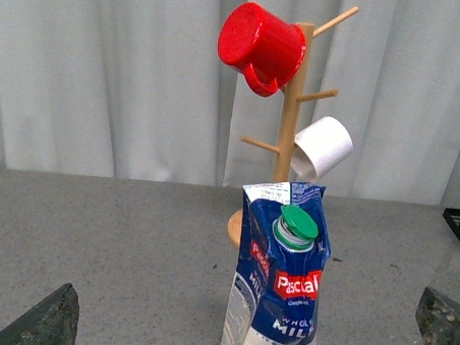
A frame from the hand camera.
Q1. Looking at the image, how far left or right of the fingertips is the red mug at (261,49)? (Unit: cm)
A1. 4.5 cm to the right

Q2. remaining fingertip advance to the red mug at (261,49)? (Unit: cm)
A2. 36.4 cm

